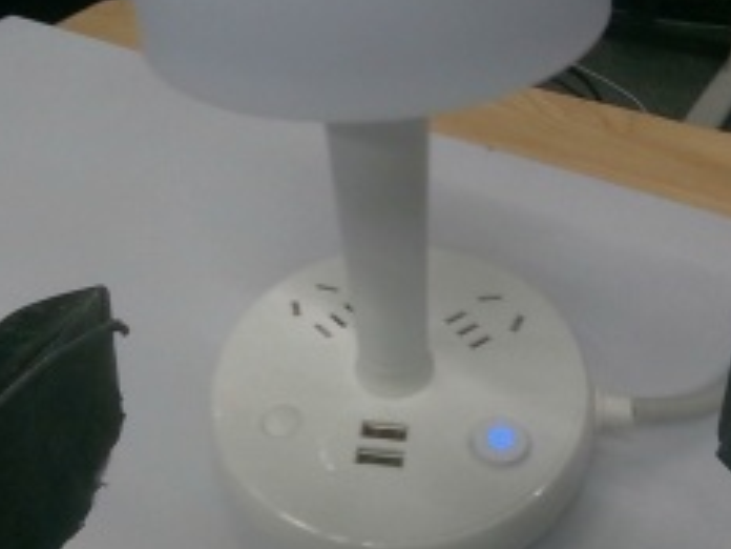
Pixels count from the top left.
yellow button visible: 0
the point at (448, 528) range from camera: 0.174 m
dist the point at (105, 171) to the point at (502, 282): 0.224 m
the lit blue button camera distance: 0.188 m
